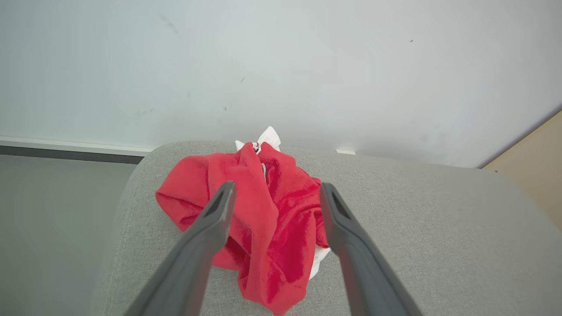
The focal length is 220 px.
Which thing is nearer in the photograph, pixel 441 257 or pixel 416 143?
pixel 441 257

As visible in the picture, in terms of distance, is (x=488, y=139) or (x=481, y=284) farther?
(x=488, y=139)

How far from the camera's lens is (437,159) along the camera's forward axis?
76.7 cm

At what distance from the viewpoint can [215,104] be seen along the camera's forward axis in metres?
0.528

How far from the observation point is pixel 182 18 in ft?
1.258

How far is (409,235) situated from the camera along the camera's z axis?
0.305 metres

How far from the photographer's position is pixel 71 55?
1.336ft

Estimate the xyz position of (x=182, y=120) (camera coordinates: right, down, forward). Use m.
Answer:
(-0.247, -0.144, 0.554)

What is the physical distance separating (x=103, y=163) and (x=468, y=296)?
2.971 ft

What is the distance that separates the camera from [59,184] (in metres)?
0.582

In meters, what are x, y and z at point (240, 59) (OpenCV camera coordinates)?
(-0.081, -0.246, 0.451)

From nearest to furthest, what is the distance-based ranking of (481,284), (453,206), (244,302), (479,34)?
(244,302), (481,284), (453,206), (479,34)

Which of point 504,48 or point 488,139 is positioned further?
point 488,139

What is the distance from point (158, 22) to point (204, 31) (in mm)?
81

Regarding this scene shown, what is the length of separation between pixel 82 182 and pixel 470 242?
91.9 cm

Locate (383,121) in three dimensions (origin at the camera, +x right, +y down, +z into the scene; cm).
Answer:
(30.5, -15.6, 61.3)

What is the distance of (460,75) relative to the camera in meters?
0.514

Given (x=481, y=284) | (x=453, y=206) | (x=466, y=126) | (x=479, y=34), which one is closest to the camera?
(x=481, y=284)

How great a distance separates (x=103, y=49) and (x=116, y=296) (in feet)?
1.508

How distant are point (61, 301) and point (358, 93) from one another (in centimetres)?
82.6

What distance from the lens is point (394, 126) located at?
0.630 meters

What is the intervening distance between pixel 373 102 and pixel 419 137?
0.240 m

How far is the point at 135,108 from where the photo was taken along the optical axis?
0.513 meters
